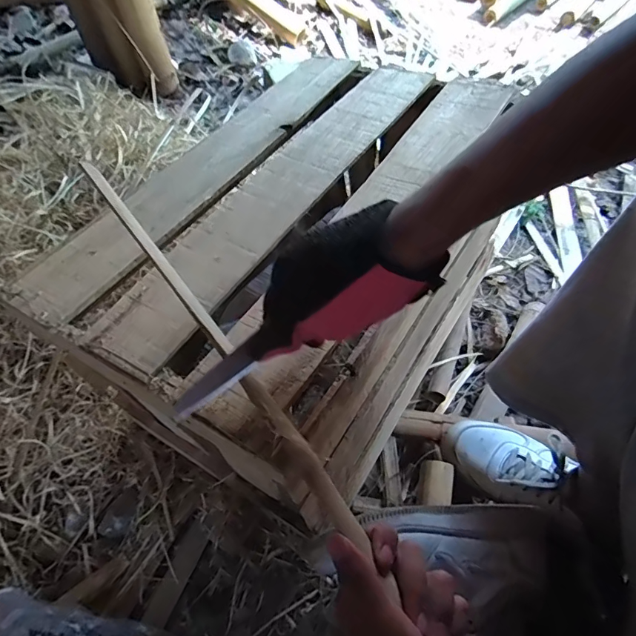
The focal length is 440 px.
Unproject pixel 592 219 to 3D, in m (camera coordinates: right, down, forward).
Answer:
(0.658, -0.234, 1.025)

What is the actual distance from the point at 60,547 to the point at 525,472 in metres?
0.671

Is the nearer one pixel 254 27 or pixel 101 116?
pixel 101 116

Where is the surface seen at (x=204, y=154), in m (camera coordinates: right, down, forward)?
(-0.148, -0.214, 0.592)

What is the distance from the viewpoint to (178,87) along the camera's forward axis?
131.7cm

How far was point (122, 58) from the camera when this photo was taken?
125.8 cm

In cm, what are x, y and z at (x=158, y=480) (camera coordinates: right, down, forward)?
(-24.2, 24.8, 66.8)

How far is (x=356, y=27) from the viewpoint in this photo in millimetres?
1561

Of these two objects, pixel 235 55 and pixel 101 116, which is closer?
pixel 101 116

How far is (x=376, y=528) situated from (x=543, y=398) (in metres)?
0.263

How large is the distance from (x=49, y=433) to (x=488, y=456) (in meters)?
0.675

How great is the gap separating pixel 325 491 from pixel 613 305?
0.909 feet

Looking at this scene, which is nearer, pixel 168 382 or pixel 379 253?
pixel 379 253

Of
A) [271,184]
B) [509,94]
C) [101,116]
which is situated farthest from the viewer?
[101,116]

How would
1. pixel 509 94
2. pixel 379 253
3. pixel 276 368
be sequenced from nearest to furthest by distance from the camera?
1. pixel 379 253
2. pixel 276 368
3. pixel 509 94

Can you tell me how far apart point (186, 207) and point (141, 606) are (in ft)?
1.735

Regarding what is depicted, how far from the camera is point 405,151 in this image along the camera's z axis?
542 millimetres

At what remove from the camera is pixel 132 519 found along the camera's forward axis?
0.657 m

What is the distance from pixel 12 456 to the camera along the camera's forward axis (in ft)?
2.283

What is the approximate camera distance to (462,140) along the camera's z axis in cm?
53.8

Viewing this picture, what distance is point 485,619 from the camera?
1.436ft

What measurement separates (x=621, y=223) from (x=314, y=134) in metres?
0.382

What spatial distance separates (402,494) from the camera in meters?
0.657
